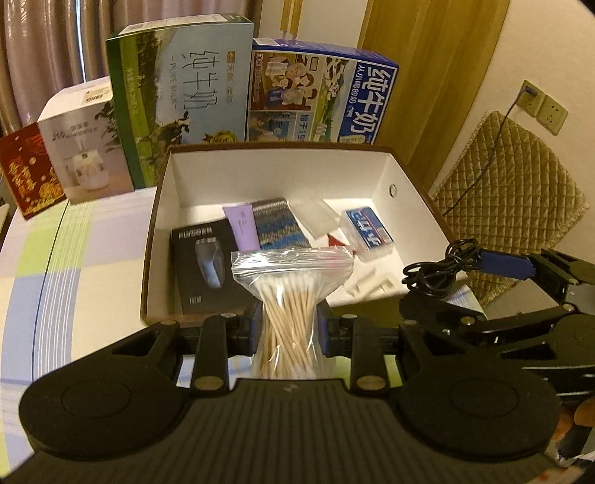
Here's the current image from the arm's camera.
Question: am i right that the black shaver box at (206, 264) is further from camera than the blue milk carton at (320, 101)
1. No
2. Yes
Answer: 1

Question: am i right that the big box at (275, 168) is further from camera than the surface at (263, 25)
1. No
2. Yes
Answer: 1

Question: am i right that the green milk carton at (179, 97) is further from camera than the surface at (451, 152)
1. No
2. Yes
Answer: 1

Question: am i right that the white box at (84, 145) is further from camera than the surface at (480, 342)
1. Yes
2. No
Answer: 1

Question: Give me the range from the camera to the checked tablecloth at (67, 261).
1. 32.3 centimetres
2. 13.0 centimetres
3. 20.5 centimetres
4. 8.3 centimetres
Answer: 1

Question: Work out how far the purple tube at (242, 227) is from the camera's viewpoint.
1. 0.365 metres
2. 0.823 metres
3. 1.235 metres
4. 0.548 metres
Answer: 1

